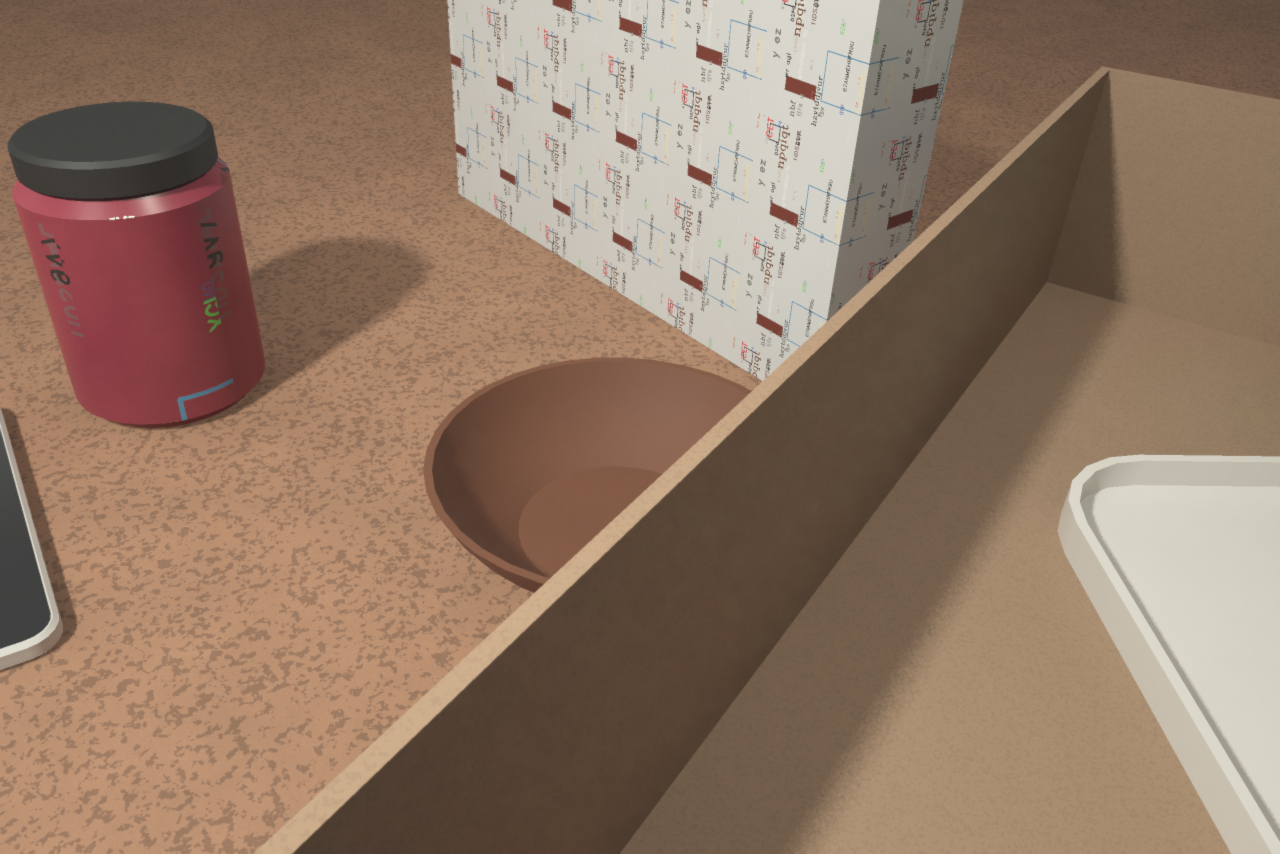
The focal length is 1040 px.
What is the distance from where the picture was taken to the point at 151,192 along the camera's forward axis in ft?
1.265

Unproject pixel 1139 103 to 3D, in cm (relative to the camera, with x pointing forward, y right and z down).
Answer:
(51.8, 24.8, -16.1)

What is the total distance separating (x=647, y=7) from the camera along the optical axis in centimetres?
46.5

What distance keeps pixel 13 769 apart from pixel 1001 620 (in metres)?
0.314

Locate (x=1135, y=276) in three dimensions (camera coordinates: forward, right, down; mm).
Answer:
(558, 265, -80)

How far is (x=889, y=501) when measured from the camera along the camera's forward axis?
41.6 cm

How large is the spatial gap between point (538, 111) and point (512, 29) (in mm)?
44

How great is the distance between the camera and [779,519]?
303mm

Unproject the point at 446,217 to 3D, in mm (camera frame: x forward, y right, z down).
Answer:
(629, -117, -126)

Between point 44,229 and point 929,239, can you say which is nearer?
point 929,239

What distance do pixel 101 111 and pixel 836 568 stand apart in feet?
1.112

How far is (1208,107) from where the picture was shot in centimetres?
50.3

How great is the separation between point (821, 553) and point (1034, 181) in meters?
0.208

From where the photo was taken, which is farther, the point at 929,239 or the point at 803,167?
the point at 803,167

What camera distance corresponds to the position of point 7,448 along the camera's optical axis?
0.411 meters

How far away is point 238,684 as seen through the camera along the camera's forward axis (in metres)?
0.329

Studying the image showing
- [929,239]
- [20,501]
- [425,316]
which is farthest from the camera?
[425,316]

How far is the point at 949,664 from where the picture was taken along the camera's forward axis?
13.59 inches

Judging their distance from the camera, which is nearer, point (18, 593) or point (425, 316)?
point (18, 593)

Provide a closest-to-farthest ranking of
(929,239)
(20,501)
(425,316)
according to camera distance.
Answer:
(929,239) → (20,501) → (425,316)

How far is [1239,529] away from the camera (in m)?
0.406

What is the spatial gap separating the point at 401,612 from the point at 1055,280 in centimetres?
41.2

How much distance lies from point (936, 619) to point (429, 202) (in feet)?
1.382
